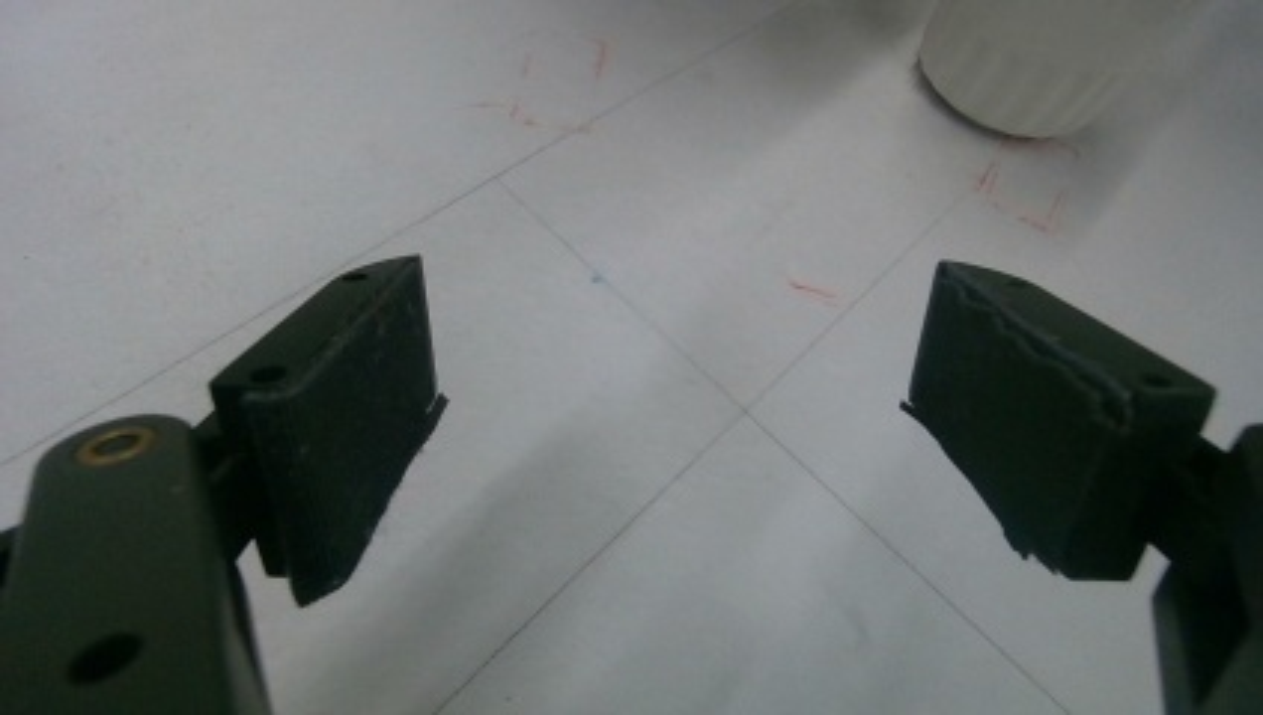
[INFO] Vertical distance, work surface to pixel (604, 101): 0.0 cm
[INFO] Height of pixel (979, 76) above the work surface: 1.8 cm
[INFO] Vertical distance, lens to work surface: 13.6 cm
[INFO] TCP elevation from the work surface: 4.5 cm
